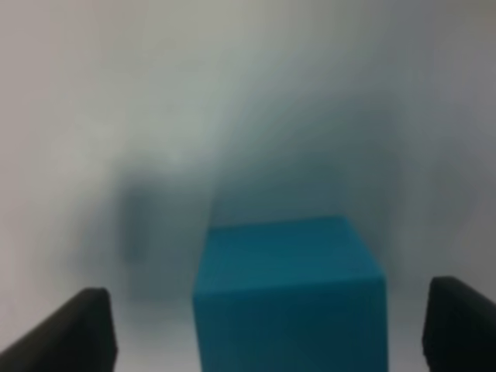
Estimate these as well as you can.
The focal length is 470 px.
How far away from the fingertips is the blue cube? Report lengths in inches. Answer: 0.9 in
